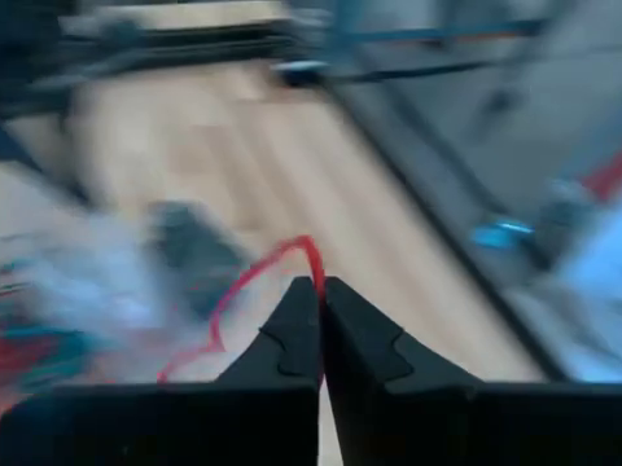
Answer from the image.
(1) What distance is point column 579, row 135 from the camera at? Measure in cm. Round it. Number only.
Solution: 216
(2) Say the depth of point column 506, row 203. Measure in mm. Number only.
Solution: 1757
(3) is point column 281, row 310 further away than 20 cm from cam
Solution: no
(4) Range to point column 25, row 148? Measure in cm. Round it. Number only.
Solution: 23
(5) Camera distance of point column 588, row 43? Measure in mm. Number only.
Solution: 2637
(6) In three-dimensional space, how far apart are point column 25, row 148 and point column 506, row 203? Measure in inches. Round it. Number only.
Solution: 71
